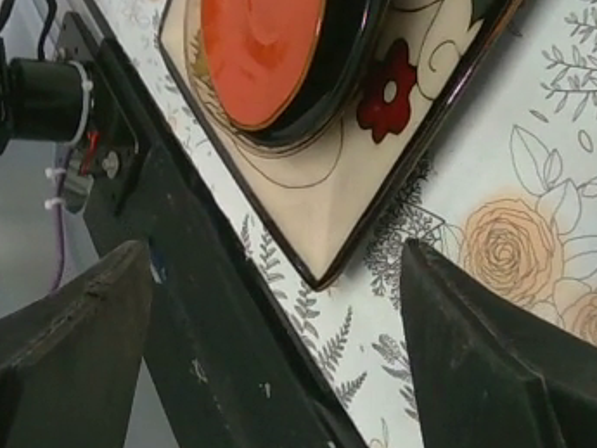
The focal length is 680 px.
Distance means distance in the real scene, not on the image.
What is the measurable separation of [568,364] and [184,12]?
0.335m

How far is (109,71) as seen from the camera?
0.510 meters

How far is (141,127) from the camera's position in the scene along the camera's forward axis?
469 mm

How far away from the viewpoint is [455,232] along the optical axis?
0.254 meters

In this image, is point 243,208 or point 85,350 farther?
point 243,208

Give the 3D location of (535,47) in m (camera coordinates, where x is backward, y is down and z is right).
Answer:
(-0.225, -0.059, 0.079)

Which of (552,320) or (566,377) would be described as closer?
(566,377)

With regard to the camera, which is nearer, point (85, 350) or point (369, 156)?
point (85, 350)

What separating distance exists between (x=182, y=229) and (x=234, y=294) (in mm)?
69

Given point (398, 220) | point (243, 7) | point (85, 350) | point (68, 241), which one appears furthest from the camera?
point (68, 241)

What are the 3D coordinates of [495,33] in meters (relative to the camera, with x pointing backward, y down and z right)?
(-0.214, -0.061, 0.063)

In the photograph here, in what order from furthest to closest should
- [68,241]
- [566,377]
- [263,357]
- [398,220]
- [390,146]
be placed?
[68,241] → [263,357] → [398,220] → [390,146] → [566,377]

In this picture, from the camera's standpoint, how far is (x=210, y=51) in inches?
13.00

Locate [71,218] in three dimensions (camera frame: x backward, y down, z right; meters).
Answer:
(-0.567, -0.005, -0.191)

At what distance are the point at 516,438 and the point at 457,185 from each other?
182mm

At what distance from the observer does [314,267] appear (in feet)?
0.943

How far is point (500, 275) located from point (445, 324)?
138 millimetres

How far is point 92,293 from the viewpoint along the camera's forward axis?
110 mm

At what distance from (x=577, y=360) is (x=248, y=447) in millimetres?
301

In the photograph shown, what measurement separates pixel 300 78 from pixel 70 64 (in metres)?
0.311

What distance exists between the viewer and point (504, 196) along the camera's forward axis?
0.777 feet

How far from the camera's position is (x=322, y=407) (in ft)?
1.052

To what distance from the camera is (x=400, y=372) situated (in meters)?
0.277
